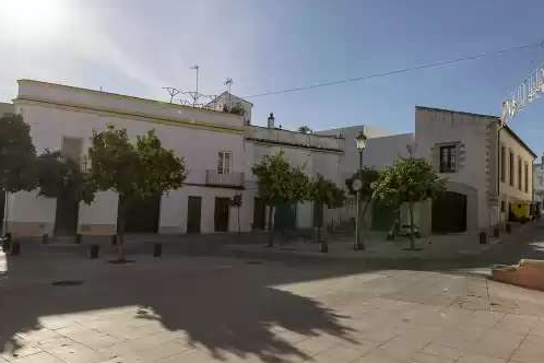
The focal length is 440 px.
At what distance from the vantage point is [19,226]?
70.9ft

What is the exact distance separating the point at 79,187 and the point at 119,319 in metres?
14.0

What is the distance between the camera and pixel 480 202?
88.2 ft

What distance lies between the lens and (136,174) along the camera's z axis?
14208 mm

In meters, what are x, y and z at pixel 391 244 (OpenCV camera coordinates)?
(5.66, 2.95, 22.02)

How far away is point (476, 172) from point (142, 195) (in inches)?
801

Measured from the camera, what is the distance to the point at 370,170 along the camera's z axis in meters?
28.7

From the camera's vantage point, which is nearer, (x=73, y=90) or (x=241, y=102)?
(x=73, y=90)

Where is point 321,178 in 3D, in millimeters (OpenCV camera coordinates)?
(2525, -204, 23418)

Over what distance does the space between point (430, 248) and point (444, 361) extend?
578 inches

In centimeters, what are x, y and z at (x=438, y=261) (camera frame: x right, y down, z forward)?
(575, 275, 1620)

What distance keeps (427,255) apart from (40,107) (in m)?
19.6

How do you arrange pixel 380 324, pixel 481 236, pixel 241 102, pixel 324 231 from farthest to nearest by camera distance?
1. pixel 241 102
2. pixel 324 231
3. pixel 481 236
4. pixel 380 324

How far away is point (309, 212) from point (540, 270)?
22.2m

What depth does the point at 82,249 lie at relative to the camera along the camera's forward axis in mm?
17399

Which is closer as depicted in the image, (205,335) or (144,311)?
(205,335)

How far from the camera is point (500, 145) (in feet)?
92.8

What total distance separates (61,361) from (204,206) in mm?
22395

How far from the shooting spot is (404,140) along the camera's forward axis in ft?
107

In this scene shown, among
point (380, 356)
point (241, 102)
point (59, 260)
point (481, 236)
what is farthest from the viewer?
point (241, 102)

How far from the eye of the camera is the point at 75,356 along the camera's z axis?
545 centimetres

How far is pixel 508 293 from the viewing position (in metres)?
10.4
